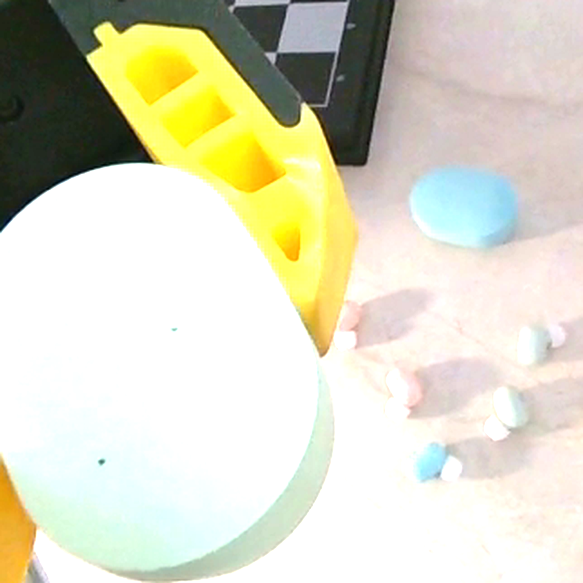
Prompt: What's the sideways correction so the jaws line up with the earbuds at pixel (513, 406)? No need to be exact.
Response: Right 3 in

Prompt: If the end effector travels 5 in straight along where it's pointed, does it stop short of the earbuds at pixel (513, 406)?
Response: Yes

